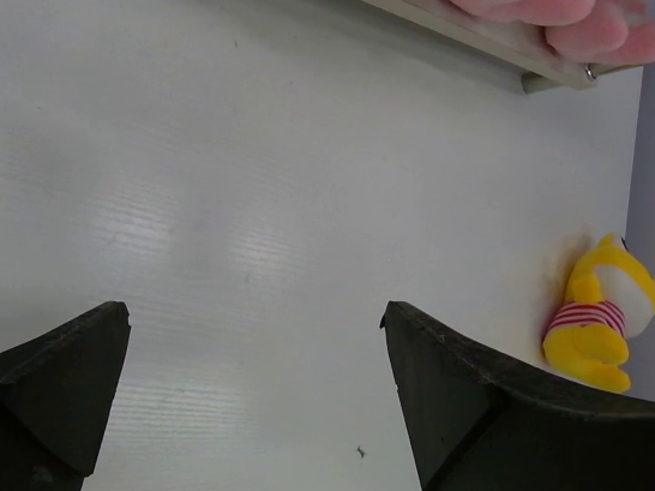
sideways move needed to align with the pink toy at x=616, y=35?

27.2 centimeters right, approximately.

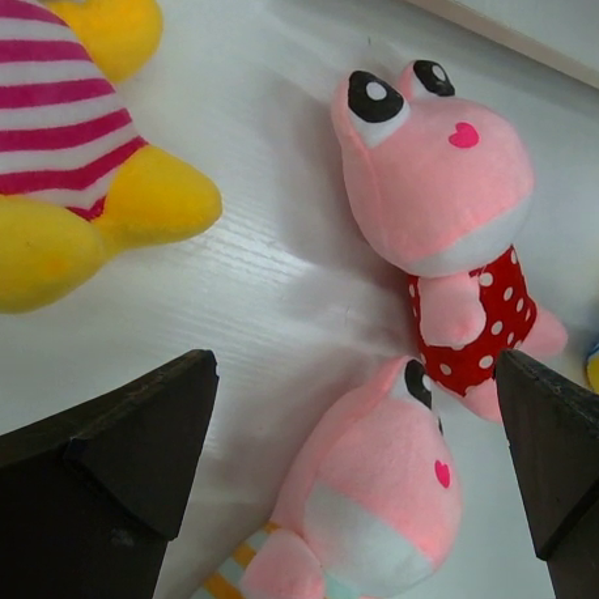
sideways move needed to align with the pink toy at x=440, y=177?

3.5 centimeters right, approximately.

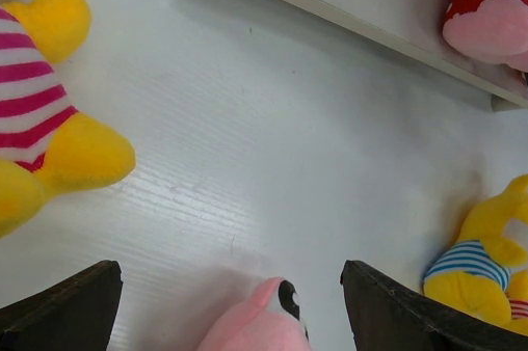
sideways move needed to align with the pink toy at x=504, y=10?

18.2 centimeters right, approximately.

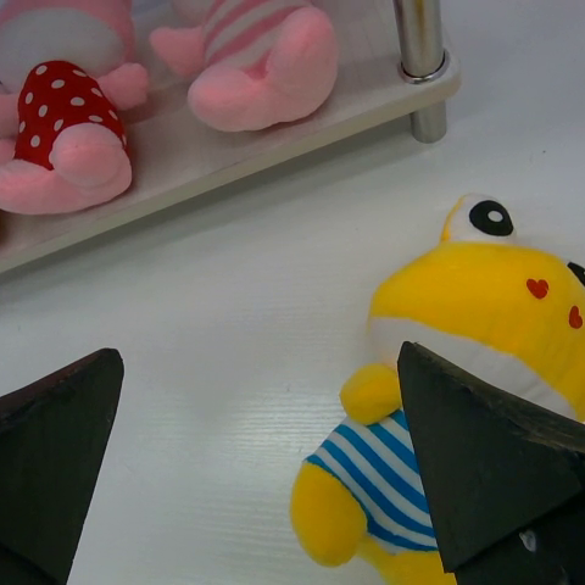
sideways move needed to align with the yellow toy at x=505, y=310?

10.6 centimeters right, approximately.

